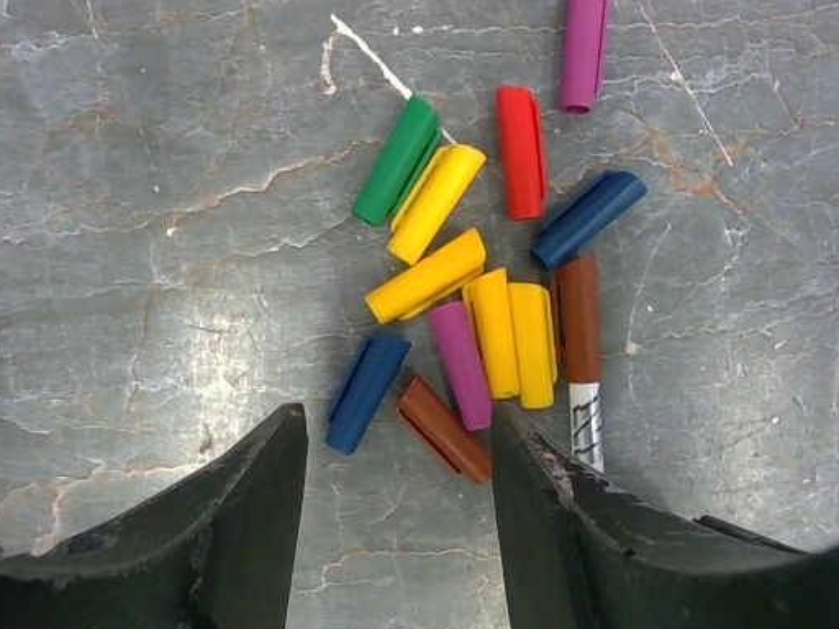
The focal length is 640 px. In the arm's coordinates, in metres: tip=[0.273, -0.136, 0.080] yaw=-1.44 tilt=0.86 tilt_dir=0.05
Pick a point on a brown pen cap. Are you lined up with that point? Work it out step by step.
Brown pen cap: at (423, 411)
Where the gripper would land, going straight down: (381, 391)
Error right in the picture ≈ 0.013 m
Error up in the picture ≈ -0.007 m
Picture right, in the arm's axes = (cos(yaw), sin(yaw)) = (cos(-1.44), sin(-1.44)) = (0.130, -0.991)
Picture up, in the arm's axes = (-sin(yaw), cos(yaw)) = (0.991, 0.130)
Move = error right · picture right + error up · picture up = 0.013 · (0.130, -0.991) + (-0.007) · (0.991, 0.130) = (-0.005, -0.014) m
Target = tip + move = (0.273, -0.136) + (-0.005, -0.014) = (0.268, -0.150) m
Length of the move = √((-0.005)² + (-0.014)²) = 0.015 m
Lined up (within 0.02 m)? 0.015 < 0.02, so yes
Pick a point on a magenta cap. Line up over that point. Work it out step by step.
Magenta cap: at (456, 341)
Where the gripper would land, going straight down: (381, 391)
Error right in the picture ≈ 0.024 m
Error up in the picture ≈ 0.016 m
Picture right, in the arm's axes = (cos(yaw), sin(yaw)) = (cos(-1.44), sin(-1.44)) = (0.130, -0.991)
Picture up, in the arm's axes = (-sin(yaw), cos(yaw)) = (0.991, 0.130)
Move = error right · picture right + error up · picture up = 0.024 · (0.130, -0.991) + 0.016 · (0.991, 0.130) = (0.019, -0.022) m
Target = tip + move = (0.273, -0.136) + (0.019, -0.022) = (0.292, -0.158) m
Length of the move = √(0.019² + (-0.022)²) = 0.029 m
Lined up already (within 0.02 m)? 0.029 ≥ 0.02, so no
